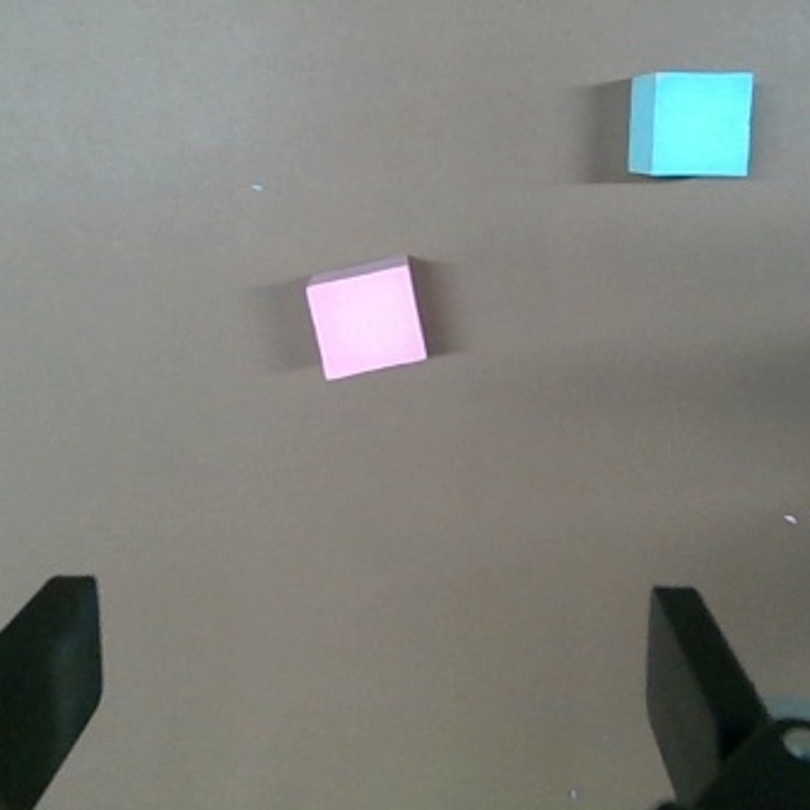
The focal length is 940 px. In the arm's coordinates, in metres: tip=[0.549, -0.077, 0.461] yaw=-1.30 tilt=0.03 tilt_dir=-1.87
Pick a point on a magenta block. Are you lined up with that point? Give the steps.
Magenta block: at (365, 312)
Where the gripper would land: (400, 312)
Gap right in the image ≈ -0.022 m
Gap up in the image ≈ 0.001 m
Image right, in the arm's axes = (cos(yaw), sin(yaw)) = (cos(-1.30), sin(-1.30)) = (0.267, -0.964)
Image up, in the arm's axes = (-sin(yaw), cos(yaw)) = (0.964, 0.267)
Move = gap right * image right + gap up * image up = -0.022 * (0.267, -0.964) + 0.001 * (0.964, 0.267) = (-0.005, 0.021) m
Goal = tip + move = (0.549, -0.077) + (-0.005, 0.021) = (0.544, -0.056) m
Length of the move = sqrt((-0.005)^2 + 0.021^2) = 0.022 m
Lined up (within 0.02 m)? 0.022 >= 0.02, so no
